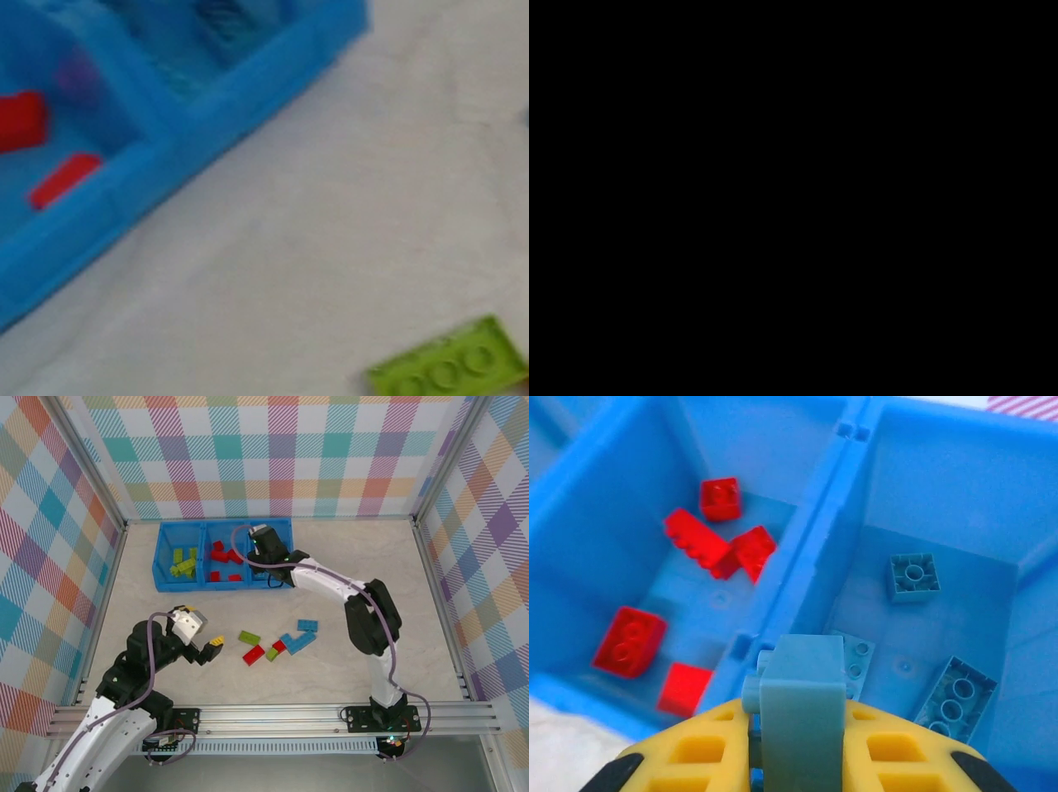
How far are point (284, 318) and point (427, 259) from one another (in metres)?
0.077

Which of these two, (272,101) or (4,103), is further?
(4,103)

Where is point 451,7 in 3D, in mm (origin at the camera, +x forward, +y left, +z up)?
(459, -131, 133)

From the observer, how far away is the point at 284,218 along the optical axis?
0.371 meters

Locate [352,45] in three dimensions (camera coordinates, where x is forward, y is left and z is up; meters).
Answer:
(0.453, -0.061, 0.104)

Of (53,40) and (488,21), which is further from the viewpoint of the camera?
(488,21)

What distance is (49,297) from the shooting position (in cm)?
36.8

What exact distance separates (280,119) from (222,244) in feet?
0.316

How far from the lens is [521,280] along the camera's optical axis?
0.318 m

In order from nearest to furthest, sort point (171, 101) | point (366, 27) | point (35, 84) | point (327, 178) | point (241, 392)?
point (241, 392), point (171, 101), point (327, 178), point (366, 27), point (35, 84)

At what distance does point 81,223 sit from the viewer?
337 mm

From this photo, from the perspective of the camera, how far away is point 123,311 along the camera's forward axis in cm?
35.4

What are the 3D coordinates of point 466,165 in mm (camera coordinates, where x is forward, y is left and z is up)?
(369, -113, 18)

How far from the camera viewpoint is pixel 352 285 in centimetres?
33.6

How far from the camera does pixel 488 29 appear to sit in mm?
437

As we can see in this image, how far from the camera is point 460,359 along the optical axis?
0.293 metres

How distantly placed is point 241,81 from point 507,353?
0.194 m

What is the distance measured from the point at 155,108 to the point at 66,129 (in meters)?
0.125

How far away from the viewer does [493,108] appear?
0.391 m

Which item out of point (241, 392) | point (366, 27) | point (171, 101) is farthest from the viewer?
point (366, 27)

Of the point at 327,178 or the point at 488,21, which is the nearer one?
the point at 327,178

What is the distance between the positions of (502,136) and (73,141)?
26.5 cm

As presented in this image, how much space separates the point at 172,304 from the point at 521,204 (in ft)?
0.617
